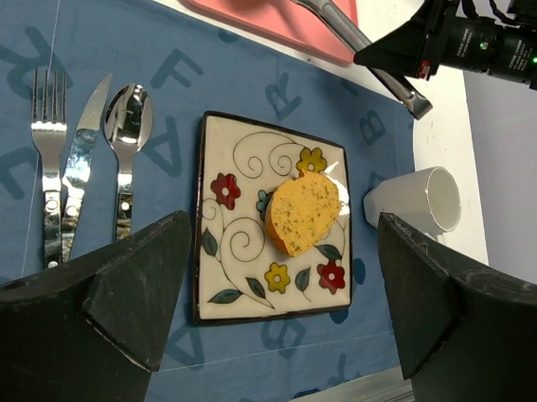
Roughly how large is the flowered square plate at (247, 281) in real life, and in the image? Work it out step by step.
True size: about 21.2 cm
Opposite edges: (272, 125), (272, 316)
Apparent size = 316 - 125 = 191 px
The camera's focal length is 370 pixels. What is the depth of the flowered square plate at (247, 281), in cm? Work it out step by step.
Depth = focal length * true size / apparent size = 370 * 21.2 / 191 = 41.1 cm
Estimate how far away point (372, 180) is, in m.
0.561
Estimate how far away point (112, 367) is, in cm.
8.6
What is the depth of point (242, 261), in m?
0.387
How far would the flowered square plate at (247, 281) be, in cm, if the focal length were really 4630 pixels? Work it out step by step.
Depth = focal length * true size / apparent size = 4630 * 21.2 / 191 = 513.9 cm
